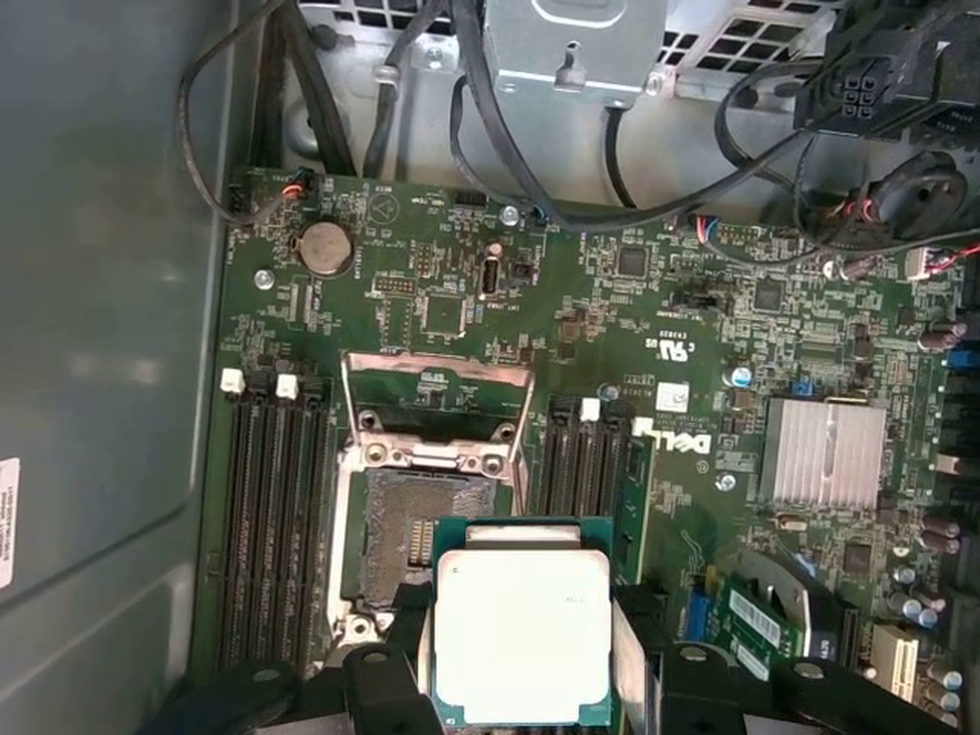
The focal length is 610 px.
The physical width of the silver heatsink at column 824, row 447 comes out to 47 mm.
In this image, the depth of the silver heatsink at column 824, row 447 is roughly 245 mm.
